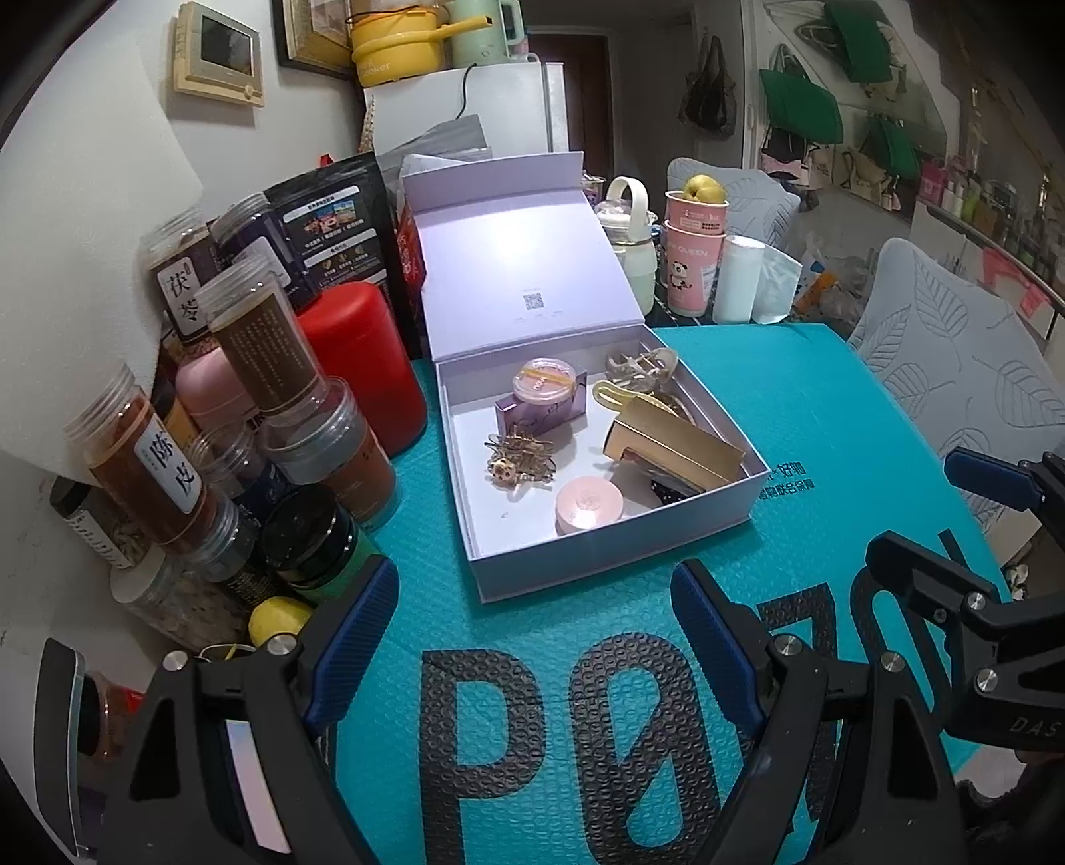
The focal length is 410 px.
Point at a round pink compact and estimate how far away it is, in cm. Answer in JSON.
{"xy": [590, 503], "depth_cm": 29.6}
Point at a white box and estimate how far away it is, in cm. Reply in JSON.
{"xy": [526, 277], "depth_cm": 41.0}
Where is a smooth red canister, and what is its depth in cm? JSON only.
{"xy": [349, 325], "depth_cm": 29.0}
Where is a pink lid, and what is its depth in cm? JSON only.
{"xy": [212, 392], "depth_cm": 24.2}
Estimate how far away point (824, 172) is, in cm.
132.7
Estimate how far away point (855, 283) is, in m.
1.513
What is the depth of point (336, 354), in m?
0.291
